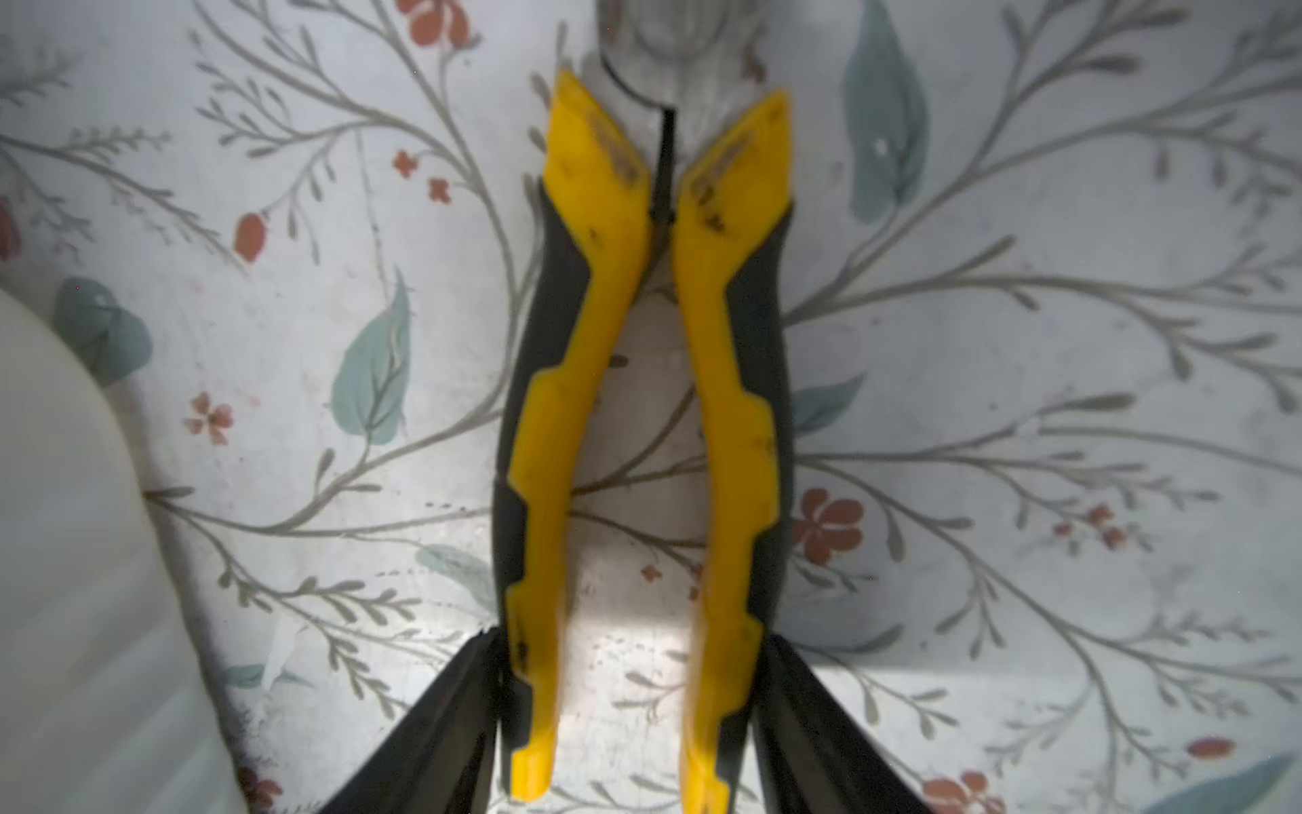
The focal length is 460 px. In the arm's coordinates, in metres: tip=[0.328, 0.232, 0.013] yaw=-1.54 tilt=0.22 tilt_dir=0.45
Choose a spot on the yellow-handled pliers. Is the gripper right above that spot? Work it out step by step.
Yellow-handled pliers: at (671, 133)
Spot straight below the gripper: (636, 641)
Error right in the image ≈ 0.006 m
Error up in the image ≈ 0.092 m
Image right, in the arm's axes = (cos(yaw), sin(yaw)) = (cos(-1.54), sin(-1.54)) = (0.031, -1.000)
Image up, in the arm's axes = (-sin(yaw), cos(yaw)) = (1.000, 0.031)
Move = error right × image right + error up × image up = 0.006 × (0.031, -1.000) + 0.092 × (1.000, 0.031) = (0.092, -0.003) m
Goal = tip + move = (0.328, 0.232) + (0.092, -0.003) = (0.420, 0.229) m
Distance to move = √(0.092² + (-0.003)²) = 0.092 m
Lined up (within 0.02 m)? 0.092 ≥ 0.02, so no
